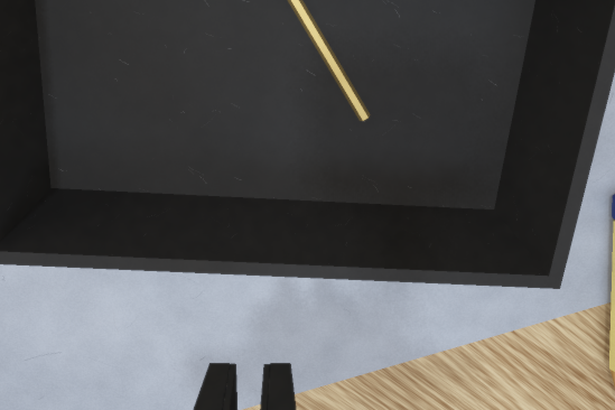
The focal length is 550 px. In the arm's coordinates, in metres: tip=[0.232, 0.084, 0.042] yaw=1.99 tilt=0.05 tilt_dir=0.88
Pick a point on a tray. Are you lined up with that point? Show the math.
Tray: pixel (229, 103)
Spot straight below the gripper: (263, 217)
Error right in the picture ≈ -0.012 m
Error up in the picture ≈ 0.048 m
Picture right, in the arm's axes = (cos(yaw), sin(yaw)) = (cos(1.99), sin(1.99)) = (-0.407, 0.913)
Picture up, in the arm's axes = (-sin(yaw), cos(yaw)) = (-0.913, -0.407)
Move = error right × picture right + error up × picture up = -0.012 × (-0.407, 0.913) + 0.048 × (-0.913, -0.407) = (-0.039, -0.030) m
Goal = tip + move = (0.232, 0.084) + (-0.039, -0.030) = (0.193, 0.054) m
Length of the move = √((-0.039)² + (-0.030)²) = 0.049 m
Lined up (within 0.02 m)? 0.049 ≥ 0.02, so no
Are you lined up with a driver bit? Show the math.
Driver bit: pixel (323, 47)
Spot straight below the gripper: (263, 217)
Error right in the picture ≈ 0.022 m
Error up in the picture ≈ 0.069 m
Picture right, in the arm's axes = (cos(yaw), sin(yaw)) = (cos(1.99), sin(1.99)) = (-0.407, 0.913)
Picture up, in the arm's axes = (-sin(yaw), cos(yaw)) = (-0.913, -0.407)
Move = error right × picture right + error up × picture up = 0.022 × (-0.407, 0.913) + 0.069 × (-0.913, -0.407) = (-0.072, -0.008) m
Goal = tip + move = (0.232, 0.084) + (-0.072, -0.008) = (0.160, 0.076) m
Length of the move = √((-0.072)² + (-0.008)²) = 0.072 m
Lined up (within 0.02 m)? 0.072 ≥ 0.02, so no
